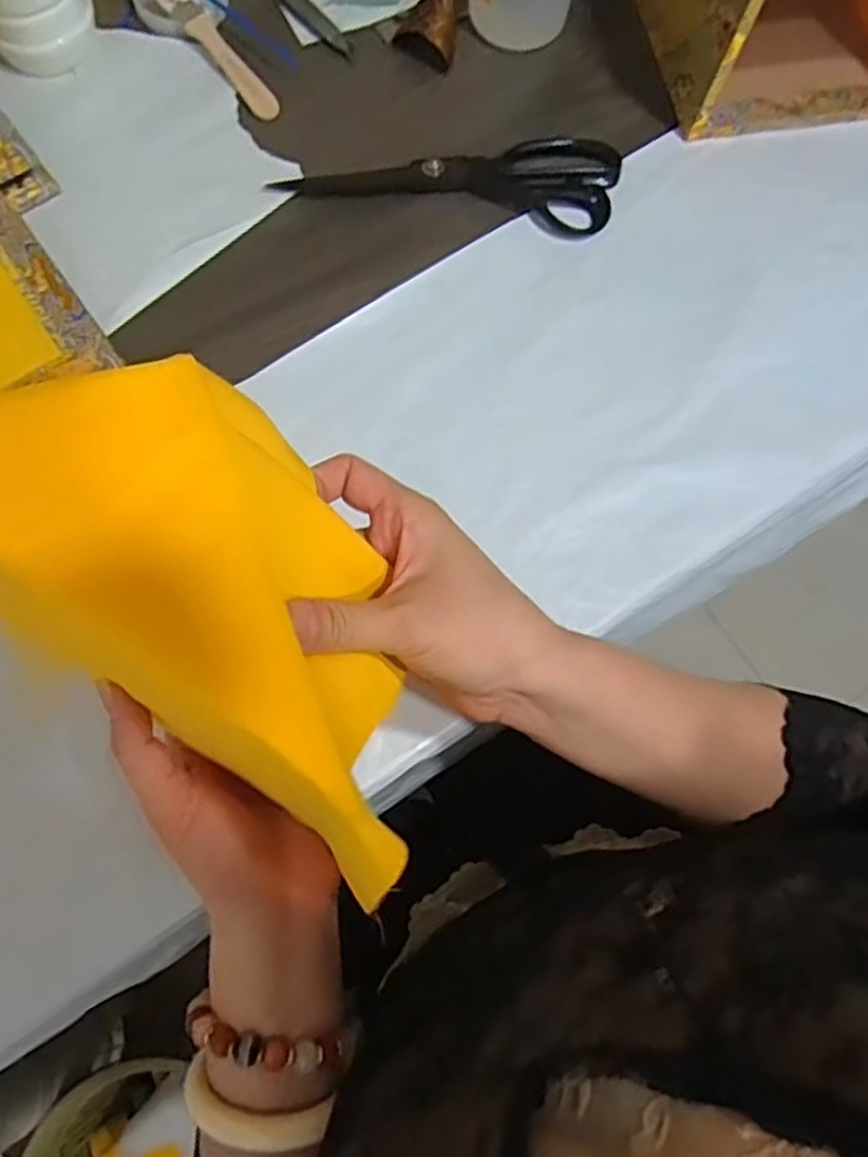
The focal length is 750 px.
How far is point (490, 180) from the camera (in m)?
0.513
